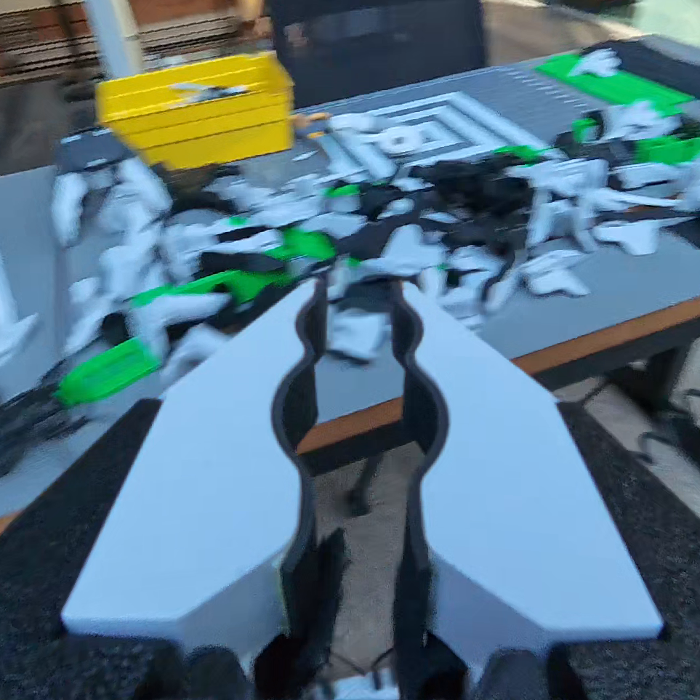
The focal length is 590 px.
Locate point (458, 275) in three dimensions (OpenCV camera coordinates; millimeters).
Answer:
(120, -84, 636)

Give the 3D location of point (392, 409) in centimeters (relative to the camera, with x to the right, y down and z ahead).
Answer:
(4.1, 5.3, 54.0)

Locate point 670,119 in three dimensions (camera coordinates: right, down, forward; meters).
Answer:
(0.448, -0.323, 0.803)

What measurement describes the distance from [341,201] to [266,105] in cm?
27.3

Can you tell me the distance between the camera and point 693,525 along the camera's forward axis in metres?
0.074

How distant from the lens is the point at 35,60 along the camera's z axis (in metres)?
4.524

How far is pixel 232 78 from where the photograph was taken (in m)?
1.032

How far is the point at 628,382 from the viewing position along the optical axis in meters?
1.500

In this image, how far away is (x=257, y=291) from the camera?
638 mm

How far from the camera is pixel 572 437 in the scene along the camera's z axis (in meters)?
0.088

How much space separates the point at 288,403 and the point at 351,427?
1.446 ft

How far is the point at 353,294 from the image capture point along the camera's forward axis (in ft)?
2.068

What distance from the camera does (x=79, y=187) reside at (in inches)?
30.76

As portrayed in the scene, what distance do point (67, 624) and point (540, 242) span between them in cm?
69.2

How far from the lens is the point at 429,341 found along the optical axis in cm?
11.0
